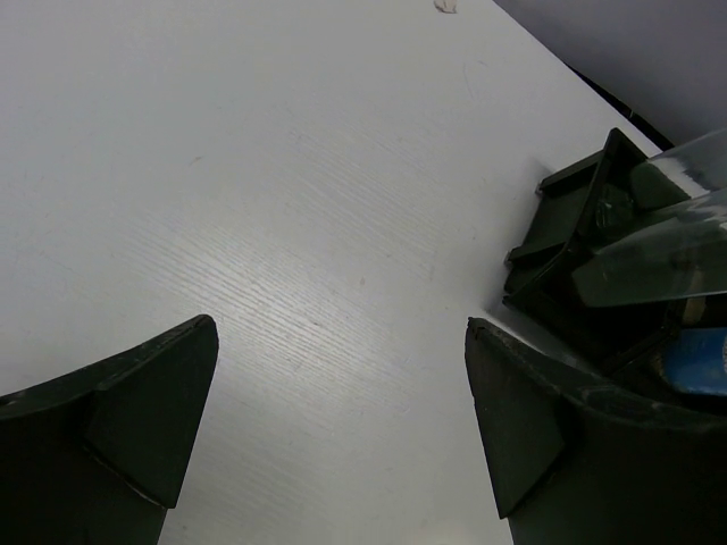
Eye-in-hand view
point (481,303) observed depth - 39 cm
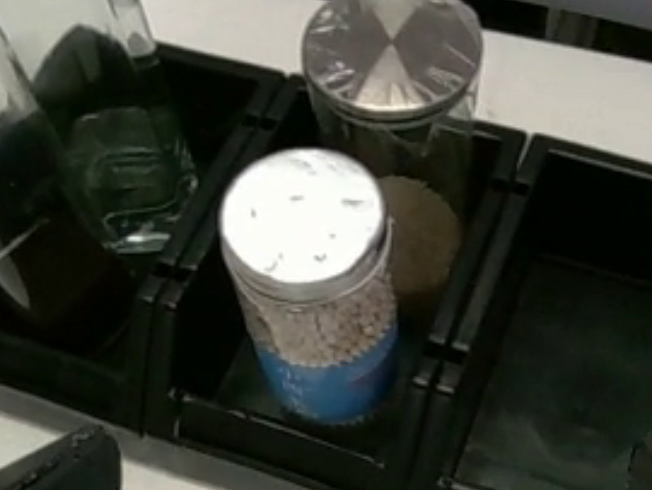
point (134,102) observed depth - 45 cm
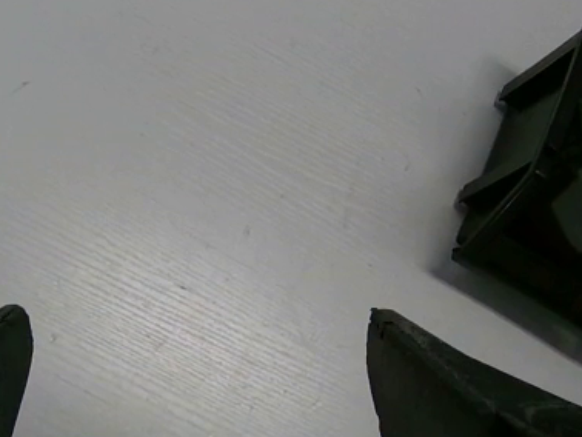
point (26,43) observed depth - 35 cm
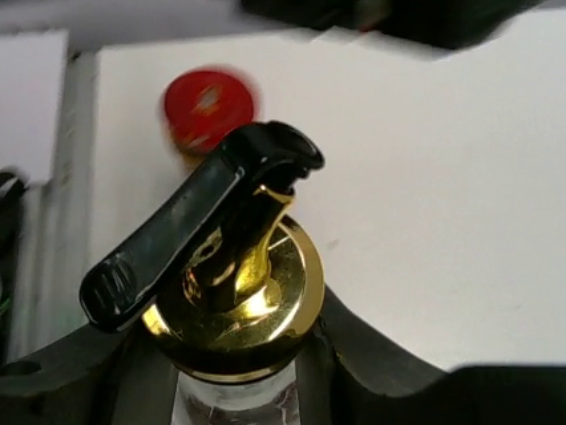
point (173,11) observed depth - 56 cm
